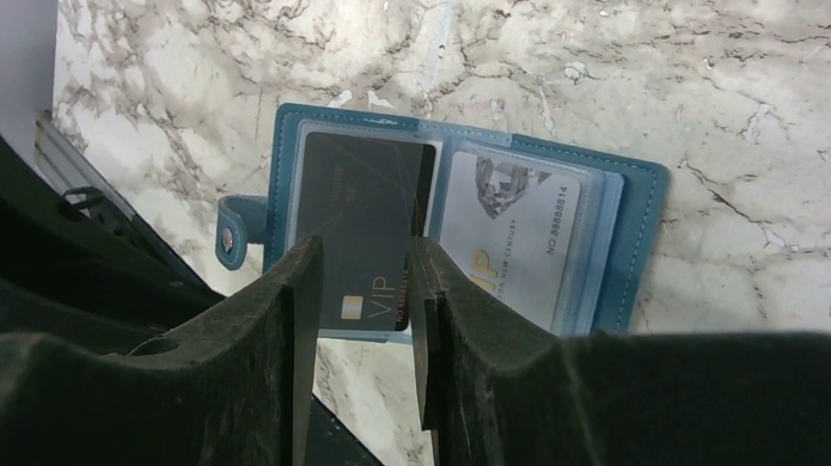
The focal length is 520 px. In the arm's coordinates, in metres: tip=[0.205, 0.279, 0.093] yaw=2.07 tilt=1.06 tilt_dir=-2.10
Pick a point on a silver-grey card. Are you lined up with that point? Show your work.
Silver-grey card: at (513, 239)
Spot straight below the gripper: (490, 226)
Gap right in the image ~ 0.010 m
Gap up in the image ~ -0.004 m
Image right, in the arm's axes = (cos(yaw), sin(yaw)) = (cos(2.07), sin(2.07)) = (-0.479, 0.878)
Image up, in the arm's axes = (-sin(yaw), cos(yaw)) = (-0.878, -0.479)
Move = gap right * image right + gap up * image up = 0.010 * (-0.479, 0.878) + (-0.004) * (-0.878, -0.479) = (-0.001, 0.011) m
Goal = tip + move = (0.205, 0.279) + (-0.001, 0.011) = (0.204, 0.290) m
Length of the move = sqrt((-0.001)**2 + 0.011**2) = 0.011 m
Lined up (within 0.02 m)? 0.011 < 0.02, so yes
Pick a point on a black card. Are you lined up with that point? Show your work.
Black card: at (364, 179)
Spot straight below the gripper: (490, 226)
Gap right in the image ~ -0.045 m
Gap up in the image ~ 0.018 m
Image right, in the arm's axes = (cos(yaw), sin(yaw)) = (cos(2.07), sin(2.07)) = (-0.479, 0.878)
Image up, in the arm's axes = (-sin(yaw), cos(yaw)) = (-0.878, -0.479)
Move = gap right * image right + gap up * image up = -0.045 * (-0.479, 0.878) + 0.018 * (-0.878, -0.479) = (0.006, -0.048) m
Goal = tip + move = (0.205, 0.279) + (0.006, -0.048) = (0.211, 0.231) m
Length of the move = sqrt(0.006**2 + (-0.048)**2) = 0.048 m
Lined up (within 0.02 m)? 0.048 >= 0.02, so no
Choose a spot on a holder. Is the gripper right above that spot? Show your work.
Holder: at (639, 228)
Spot straight below the gripper: (490, 226)
Gap right in the image ~ 0.052 m
Gap up in the image ~ 0.001 m
Image right, in the arm's axes = (cos(yaw), sin(yaw)) = (cos(2.07), sin(2.07)) = (-0.479, 0.878)
Image up, in the arm's axes = (-sin(yaw), cos(yaw)) = (-0.878, -0.479)
Move = gap right * image right + gap up * image up = 0.052 * (-0.479, 0.878) + 0.001 * (-0.878, -0.479) = (-0.026, 0.045) m
Goal = tip + move = (0.205, 0.279) + (-0.026, 0.045) = (0.179, 0.324) m
Length of the move = sqrt((-0.026)**2 + 0.045**2) = 0.052 m
Lined up (within 0.02 m)? 0.052 >= 0.02, so no
